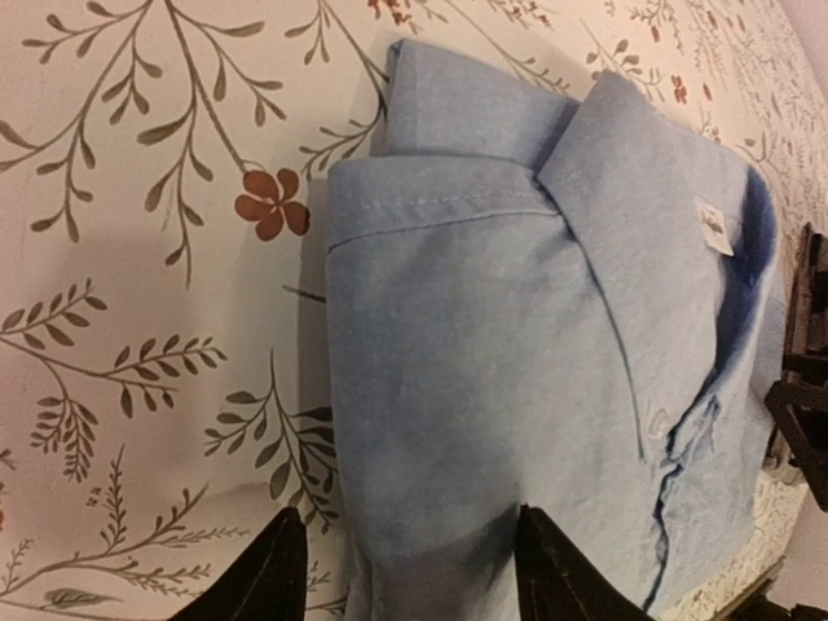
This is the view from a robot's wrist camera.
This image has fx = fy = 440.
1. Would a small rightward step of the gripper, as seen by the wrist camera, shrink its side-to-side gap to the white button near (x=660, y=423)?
Yes.
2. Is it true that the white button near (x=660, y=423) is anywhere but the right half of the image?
No.
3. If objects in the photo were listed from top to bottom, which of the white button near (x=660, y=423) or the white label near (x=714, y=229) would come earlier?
The white label.
